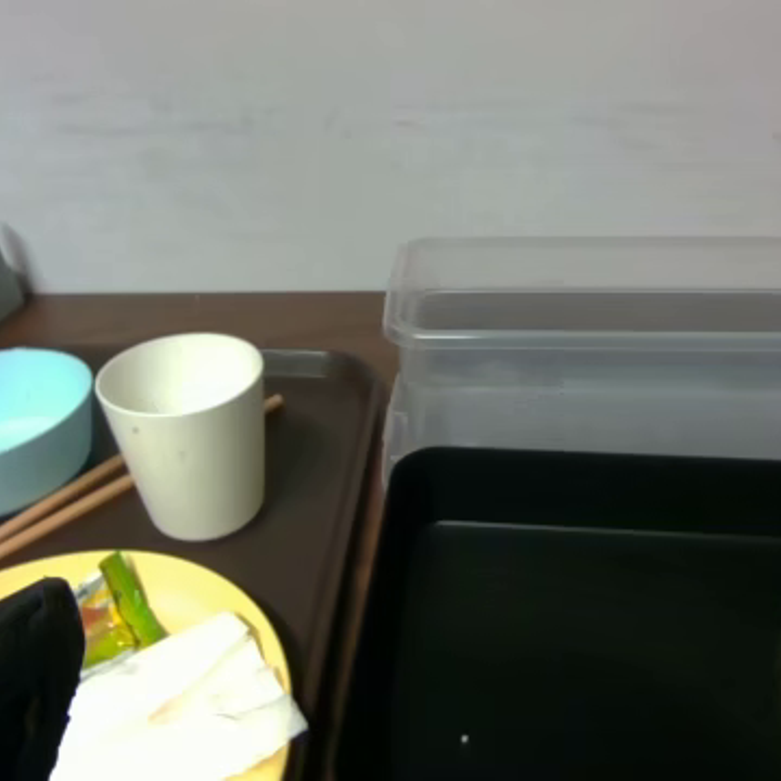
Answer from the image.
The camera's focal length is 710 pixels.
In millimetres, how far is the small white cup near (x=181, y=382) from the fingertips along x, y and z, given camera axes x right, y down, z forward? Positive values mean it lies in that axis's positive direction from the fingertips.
(-120, -37, 262)
